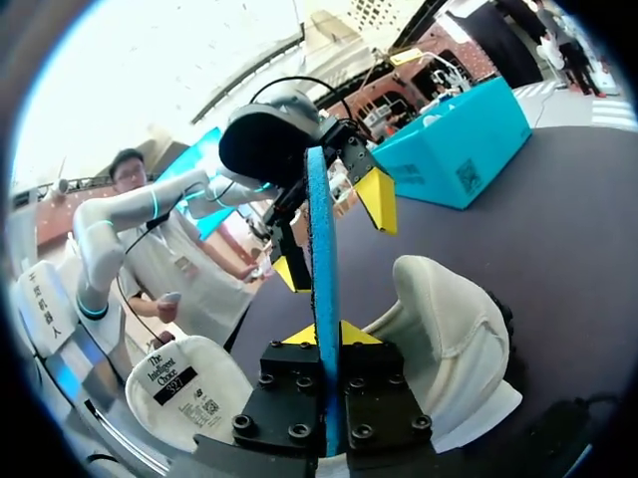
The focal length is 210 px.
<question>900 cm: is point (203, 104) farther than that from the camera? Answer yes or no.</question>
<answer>No.</answer>
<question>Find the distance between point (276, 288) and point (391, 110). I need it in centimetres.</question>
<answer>Roughly 589.9 cm.</answer>
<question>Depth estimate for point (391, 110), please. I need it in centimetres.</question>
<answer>Roughly 476.0 cm.</answer>
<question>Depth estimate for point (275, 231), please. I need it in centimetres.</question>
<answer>Roughly 20.2 cm.</answer>
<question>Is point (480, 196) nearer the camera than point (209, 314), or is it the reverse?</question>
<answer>Point (480, 196).</answer>
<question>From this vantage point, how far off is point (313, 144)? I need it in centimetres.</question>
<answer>Roughly 16.7 cm.</answer>
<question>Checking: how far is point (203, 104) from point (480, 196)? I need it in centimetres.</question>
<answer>Roughly 610.1 cm.</answer>
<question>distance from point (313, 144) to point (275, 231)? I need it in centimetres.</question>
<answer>Roughly 9.0 cm.</answer>
